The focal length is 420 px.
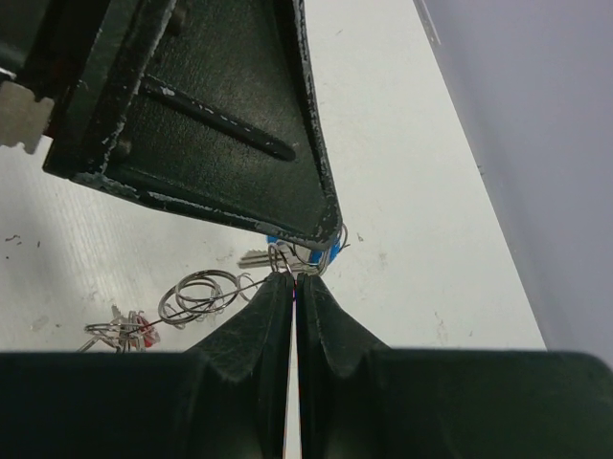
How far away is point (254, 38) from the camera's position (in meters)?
0.097

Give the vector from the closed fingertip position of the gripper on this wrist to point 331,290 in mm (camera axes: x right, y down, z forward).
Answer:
(31, 44, 278)

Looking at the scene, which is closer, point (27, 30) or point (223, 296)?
point (27, 30)

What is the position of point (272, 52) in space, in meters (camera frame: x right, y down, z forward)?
(-0.008, -0.043, 0.101)

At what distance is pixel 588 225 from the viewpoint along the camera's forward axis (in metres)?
0.580

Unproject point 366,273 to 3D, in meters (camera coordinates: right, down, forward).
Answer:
(0.066, 0.049, 0.459)

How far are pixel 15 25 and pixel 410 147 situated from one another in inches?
21.02

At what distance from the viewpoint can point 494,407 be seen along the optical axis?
32mm

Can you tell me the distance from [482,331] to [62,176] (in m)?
0.565

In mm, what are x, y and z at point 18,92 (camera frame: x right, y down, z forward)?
(-45, -21, 63)

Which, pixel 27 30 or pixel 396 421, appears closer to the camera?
pixel 396 421

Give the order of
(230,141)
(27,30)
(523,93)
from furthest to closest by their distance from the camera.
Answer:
(523,93), (230,141), (27,30)

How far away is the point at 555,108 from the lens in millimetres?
576

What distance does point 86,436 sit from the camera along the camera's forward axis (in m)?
0.030

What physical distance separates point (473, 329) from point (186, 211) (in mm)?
520

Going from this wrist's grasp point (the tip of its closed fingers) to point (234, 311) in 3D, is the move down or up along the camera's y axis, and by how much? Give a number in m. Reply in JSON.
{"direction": "down", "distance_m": 0.054}

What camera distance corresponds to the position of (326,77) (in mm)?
500

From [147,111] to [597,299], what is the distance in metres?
0.690

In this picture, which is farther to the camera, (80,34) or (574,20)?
(574,20)

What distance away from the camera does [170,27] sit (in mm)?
85

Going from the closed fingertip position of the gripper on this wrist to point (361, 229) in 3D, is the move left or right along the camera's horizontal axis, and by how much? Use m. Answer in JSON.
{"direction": "right", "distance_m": 0.067}

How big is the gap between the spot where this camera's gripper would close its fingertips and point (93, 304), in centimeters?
22.0

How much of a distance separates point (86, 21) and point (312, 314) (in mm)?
76

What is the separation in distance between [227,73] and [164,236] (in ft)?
0.893

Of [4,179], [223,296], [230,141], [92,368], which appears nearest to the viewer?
[92,368]

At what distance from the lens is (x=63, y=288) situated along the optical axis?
11.61 inches

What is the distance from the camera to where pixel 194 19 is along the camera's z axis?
0.286 ft
